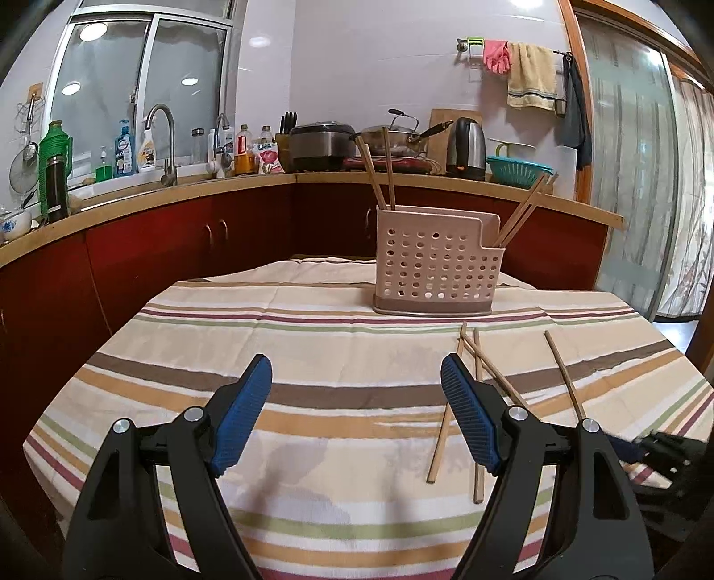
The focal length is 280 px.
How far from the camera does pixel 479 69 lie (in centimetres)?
91.3

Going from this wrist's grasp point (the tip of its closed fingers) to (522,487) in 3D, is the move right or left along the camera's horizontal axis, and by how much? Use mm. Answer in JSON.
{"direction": "right", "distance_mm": 40}

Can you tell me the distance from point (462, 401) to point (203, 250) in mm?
807

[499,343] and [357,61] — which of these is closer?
[499,343]

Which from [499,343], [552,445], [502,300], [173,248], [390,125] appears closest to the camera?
[552,445]

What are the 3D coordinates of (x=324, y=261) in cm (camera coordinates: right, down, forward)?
(-7.7, -6.3, 63.1)

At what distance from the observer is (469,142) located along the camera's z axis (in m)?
0.776

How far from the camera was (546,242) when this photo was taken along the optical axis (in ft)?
2.102

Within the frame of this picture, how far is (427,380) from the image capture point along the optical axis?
26.6 cm

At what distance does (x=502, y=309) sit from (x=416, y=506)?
340mm

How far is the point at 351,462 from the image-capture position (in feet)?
0.592

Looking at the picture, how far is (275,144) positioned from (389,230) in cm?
114.4

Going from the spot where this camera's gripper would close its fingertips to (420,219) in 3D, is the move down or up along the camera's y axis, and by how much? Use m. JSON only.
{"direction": "up", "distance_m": 0.120}

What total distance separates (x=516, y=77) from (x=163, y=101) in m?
1.718

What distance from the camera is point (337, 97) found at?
132.9 centimetres

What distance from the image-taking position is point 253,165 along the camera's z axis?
3.810ft

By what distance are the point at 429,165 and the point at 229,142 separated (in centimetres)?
95.9

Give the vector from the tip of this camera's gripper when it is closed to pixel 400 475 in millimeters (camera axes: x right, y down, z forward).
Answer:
(32, 104, 38)

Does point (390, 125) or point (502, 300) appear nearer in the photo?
point (502, 300)

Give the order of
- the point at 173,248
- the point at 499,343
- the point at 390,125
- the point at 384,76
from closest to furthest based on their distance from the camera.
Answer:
the point at 499,343
the point at 173,248
the point at 390,125
the point at 384,76

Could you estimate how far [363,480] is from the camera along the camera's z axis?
6.51 inches

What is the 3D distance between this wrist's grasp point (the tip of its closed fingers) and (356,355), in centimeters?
17.8

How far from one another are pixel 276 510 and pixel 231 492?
0.037 meters

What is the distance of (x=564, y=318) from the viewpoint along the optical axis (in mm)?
369

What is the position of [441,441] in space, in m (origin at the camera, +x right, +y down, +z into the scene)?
(0.069, 0.127, 0.195)

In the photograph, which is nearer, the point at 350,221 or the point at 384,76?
the point at 350,221

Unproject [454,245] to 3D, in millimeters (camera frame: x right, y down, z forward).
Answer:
(125, -56, 339)
